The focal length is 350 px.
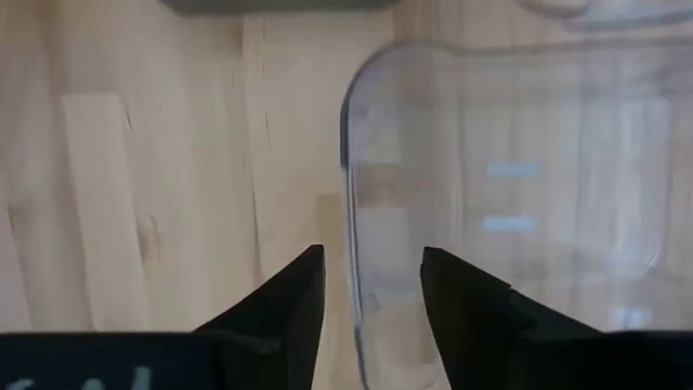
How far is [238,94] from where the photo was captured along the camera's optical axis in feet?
0.845

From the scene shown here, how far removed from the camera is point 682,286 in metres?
0.299

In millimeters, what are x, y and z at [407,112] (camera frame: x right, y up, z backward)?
(48, 64, -264)

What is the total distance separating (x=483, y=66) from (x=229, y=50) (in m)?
0.189

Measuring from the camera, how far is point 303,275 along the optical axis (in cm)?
8.1

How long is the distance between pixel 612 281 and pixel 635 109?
0.142 m

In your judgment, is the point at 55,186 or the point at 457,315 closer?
the point at 457,315

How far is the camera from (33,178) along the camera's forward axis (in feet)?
0.882

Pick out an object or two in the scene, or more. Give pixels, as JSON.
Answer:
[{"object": "clear basket", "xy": [510, 206]}]

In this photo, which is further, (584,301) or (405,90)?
(584,301)

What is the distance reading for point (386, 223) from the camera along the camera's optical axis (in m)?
0.278

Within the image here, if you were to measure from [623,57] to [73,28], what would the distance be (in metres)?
0.409

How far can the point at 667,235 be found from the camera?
291mm

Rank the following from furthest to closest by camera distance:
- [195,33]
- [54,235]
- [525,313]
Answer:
[54,235], [195,33], [525,313]

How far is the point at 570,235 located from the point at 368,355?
0.196 m

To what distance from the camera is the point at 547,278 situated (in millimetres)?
296

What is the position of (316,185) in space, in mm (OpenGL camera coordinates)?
(-21, 9, -268)

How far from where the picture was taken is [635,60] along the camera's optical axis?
0.269 m
